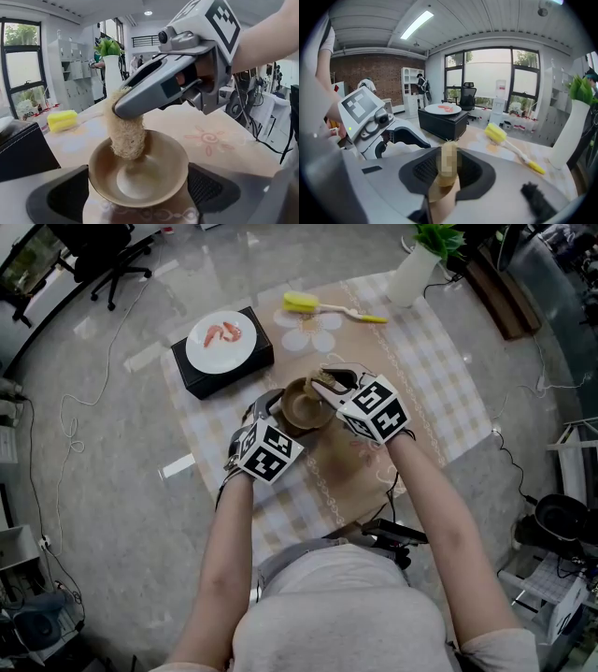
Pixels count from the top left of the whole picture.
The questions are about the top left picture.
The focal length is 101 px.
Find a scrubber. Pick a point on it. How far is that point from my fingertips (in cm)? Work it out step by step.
Where the fingertips would meet: at (145, 162), depth ≈ 11.0 cm
Scrubber: at (127, 134), depth ≈ 13.0 cm
Forward = object depth - fingertip depth = 13.0 - 11.0 = 2.0 cm
Right of the fingertips ≈ -2.3 cm
Down from the fingertips ≈ -3.0 cm
Straight-line distance = sqrt(forward^2 + right^2 + down^2) = sqrt(2.0^2 + (-2.3)^2 + (-3.0)^2) = 4.3 cm
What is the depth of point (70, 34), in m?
2.04
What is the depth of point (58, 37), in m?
1.43
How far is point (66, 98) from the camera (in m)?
1.91
